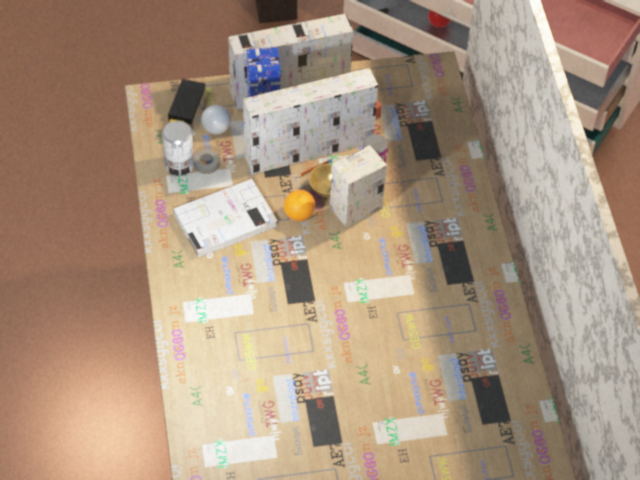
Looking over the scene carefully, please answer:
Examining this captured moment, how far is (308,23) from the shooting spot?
3.658 meters

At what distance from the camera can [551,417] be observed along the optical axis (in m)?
3.280

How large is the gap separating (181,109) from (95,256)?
1030 mm

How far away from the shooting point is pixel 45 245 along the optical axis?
464.8 centimetres

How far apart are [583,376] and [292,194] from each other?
772 millimetres

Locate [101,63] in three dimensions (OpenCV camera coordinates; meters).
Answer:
(-0.690, -0.557, 5.069)

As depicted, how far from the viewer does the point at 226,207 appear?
355.3cm

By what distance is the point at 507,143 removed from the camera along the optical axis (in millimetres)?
3592

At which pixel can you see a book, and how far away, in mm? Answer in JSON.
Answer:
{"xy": [225, 217], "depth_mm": 3537}

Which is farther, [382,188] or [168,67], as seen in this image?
[168,67]

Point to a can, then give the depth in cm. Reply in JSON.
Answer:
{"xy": [178, 148], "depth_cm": 354.4}

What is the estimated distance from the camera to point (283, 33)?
363.8cm

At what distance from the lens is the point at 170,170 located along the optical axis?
3.615 m

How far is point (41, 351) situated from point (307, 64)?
4.158 ft

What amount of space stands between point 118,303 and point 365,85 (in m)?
1.313

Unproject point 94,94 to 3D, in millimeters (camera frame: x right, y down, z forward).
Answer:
(-701, -452, 4992)

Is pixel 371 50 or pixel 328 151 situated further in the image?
pixel 371 50

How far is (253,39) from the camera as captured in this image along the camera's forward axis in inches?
142.70

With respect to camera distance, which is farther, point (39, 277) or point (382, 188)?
point (39, 277)
